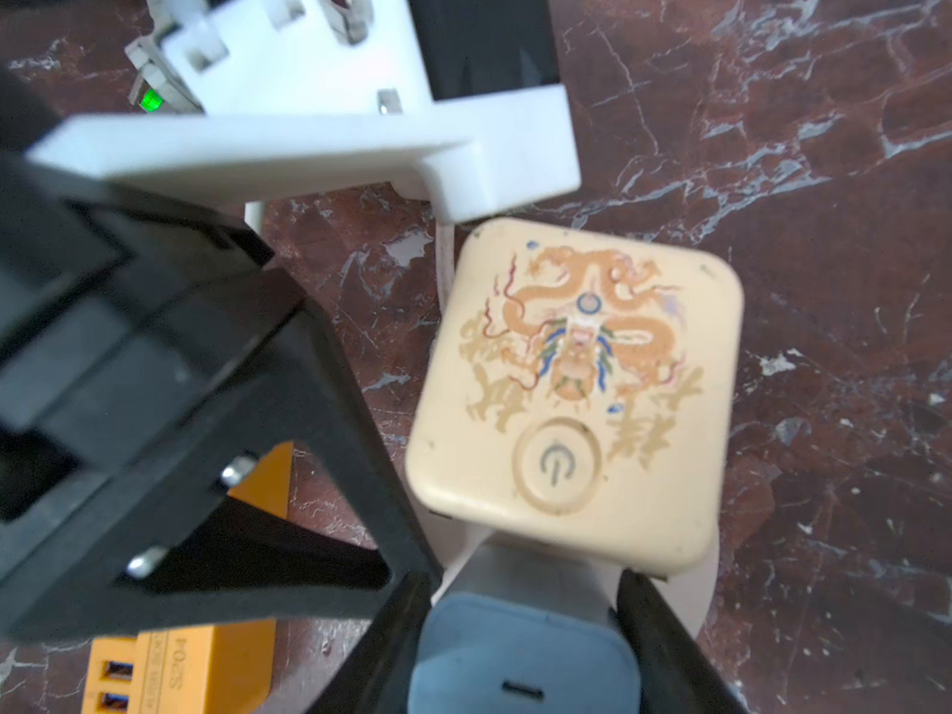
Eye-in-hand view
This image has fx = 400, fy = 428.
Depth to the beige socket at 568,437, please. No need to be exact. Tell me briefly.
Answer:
About 75 millimeters.
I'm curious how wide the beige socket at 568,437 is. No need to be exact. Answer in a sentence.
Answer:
It's about 58 millimeters across.
